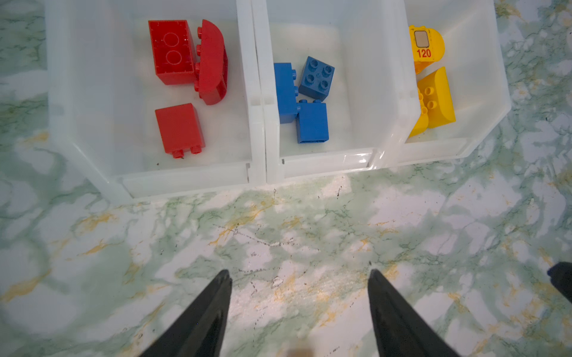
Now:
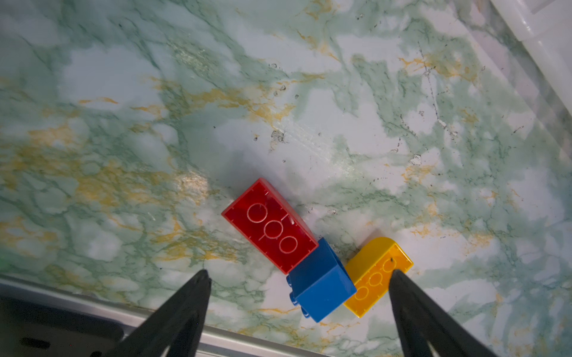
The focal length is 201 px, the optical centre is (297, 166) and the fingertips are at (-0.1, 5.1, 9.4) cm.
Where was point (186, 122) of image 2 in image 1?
out of view
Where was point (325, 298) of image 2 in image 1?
out of view
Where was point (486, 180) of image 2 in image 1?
[348, 239]
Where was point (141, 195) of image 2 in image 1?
out of view
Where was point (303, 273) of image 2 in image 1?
out of view
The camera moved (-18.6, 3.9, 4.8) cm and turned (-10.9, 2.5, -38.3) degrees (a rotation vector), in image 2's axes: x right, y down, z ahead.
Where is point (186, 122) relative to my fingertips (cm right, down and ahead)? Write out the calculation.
In image 1: out of view, so can't triangulate
Depth by eye ≈ 12.8 cm
Right of the camera ≈ -7.2 cm
Down from the camera ≈ -2.6 cm
From the fingertips = (right, down, depth) − fingertips = (-7.2, -2.6, 12.8) − (-0.1, 5.1, 9.4) = (-7.1, -7.7, 3.4) cm
Is that point where the fingertips would close? no
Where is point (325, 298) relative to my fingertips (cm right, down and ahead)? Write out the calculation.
In image 1: out of view, so can't triangulate
Depth by eye ≈ 14.7 cm
Right of the camera ≈ 2.0 cm
Down from the camera ≈ 9.1 cm
From the fingertips = (right, down, depth) − fingertips = (2.0, 9.1, 14.7) − (-0.1, 5.1, 9.4) = (2.1, 4.0, 5.3) cm
Is that point where the fingertips would close? no
